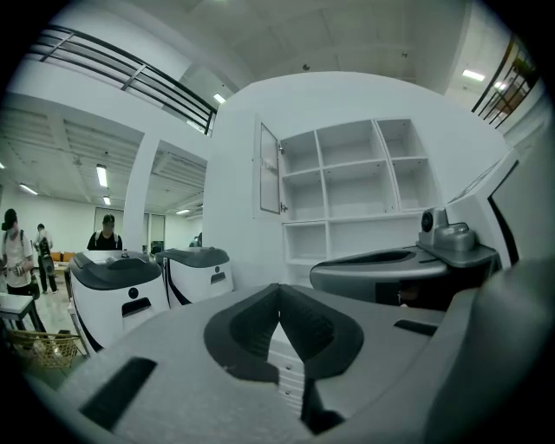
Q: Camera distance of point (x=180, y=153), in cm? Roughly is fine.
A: Around 150 cm.
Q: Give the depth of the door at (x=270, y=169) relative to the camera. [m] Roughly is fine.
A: Around 0.76 m.
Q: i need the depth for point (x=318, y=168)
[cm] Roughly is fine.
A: Around 78 cm.
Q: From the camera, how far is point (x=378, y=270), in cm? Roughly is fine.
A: Around 7 cm.
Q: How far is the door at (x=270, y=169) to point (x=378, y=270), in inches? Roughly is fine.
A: Around 31 in.
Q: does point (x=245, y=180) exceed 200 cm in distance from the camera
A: No.
